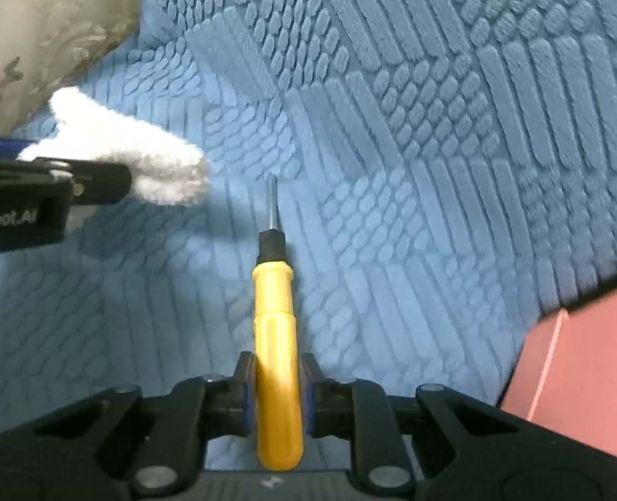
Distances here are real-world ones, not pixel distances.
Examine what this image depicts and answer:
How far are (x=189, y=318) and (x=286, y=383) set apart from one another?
82 millimetres

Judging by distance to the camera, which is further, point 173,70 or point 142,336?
point 173,70

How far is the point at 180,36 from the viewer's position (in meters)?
0.250

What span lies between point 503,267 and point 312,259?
0.401ft

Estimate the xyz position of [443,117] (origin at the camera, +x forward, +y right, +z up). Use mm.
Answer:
(199, 74, 72)

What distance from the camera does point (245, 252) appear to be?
0.215 metres

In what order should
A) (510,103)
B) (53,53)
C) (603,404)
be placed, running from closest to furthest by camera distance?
(603,404) → (510,103) → (53,53)

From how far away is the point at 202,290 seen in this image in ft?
0.658

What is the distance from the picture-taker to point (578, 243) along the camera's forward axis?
185mm

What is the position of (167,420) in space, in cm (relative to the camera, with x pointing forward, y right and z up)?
(7.1, -2.8, -3.4)

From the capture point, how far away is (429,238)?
239 millimetres

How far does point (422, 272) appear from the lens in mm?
231

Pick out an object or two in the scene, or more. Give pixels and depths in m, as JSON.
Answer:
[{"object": "screwdriver", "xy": [274, 343], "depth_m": 0.139}]

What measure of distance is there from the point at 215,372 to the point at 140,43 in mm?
249

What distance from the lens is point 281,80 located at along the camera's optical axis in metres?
0.241

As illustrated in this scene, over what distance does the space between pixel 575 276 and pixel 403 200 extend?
119 mm

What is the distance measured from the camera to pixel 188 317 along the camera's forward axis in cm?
19.3

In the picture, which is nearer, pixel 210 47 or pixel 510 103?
pixel 510 103
